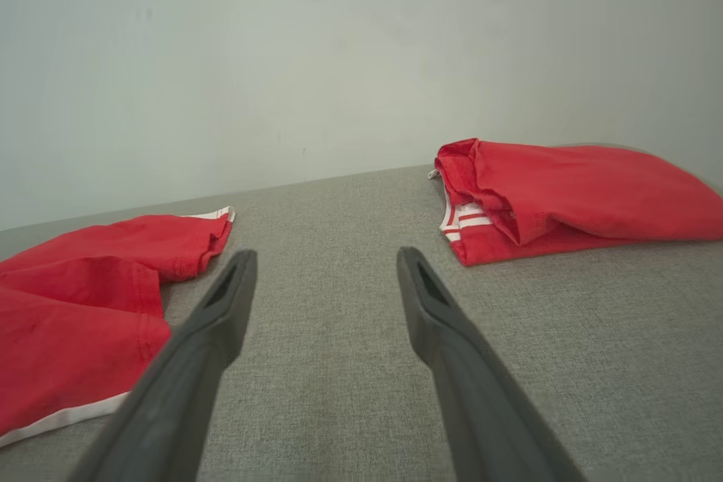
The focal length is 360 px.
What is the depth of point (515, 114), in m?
0.531
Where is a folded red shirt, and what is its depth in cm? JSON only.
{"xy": [584, 194], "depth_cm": 25.4}
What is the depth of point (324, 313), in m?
0.234
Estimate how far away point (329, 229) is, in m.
0.319
